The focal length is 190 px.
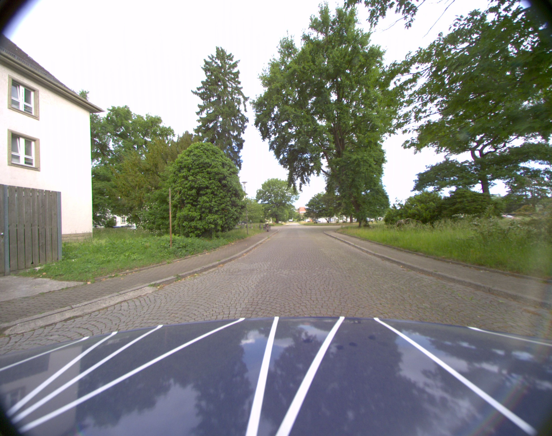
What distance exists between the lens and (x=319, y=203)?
6632cm

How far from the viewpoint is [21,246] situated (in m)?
5.69

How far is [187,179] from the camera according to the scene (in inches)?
480

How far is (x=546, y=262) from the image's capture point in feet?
18.4

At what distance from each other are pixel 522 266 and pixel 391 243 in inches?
213

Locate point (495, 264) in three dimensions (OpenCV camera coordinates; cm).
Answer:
(631, 127, 561)

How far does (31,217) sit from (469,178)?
27.0 meters

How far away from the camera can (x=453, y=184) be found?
57.1ft

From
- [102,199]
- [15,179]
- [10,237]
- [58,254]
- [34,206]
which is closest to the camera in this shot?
[10,237]

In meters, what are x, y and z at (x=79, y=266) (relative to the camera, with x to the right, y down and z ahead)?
(-6.19, 1.47, 6.09)

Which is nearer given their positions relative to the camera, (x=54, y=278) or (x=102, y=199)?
(x=54, y=278)

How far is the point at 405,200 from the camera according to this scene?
18345 millimetres

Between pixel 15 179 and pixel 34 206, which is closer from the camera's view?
pixel 34 206

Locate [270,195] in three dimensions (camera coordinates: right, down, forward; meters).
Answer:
(-2.48, -8.91, 70.37)

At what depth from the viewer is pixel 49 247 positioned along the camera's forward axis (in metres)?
6.33

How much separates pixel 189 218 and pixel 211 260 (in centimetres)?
463

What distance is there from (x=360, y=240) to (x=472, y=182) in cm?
1172

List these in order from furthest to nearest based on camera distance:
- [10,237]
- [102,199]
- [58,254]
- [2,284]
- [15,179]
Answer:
[102,199] > [15,179] > [58,254] > [10,237] > [2,284]

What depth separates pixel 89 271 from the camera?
18.7 ft

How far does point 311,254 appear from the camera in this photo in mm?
9357

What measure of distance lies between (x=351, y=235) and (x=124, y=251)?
51.8 feet

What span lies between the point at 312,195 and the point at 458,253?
66.3m

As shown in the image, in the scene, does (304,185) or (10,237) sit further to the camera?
(304,185)
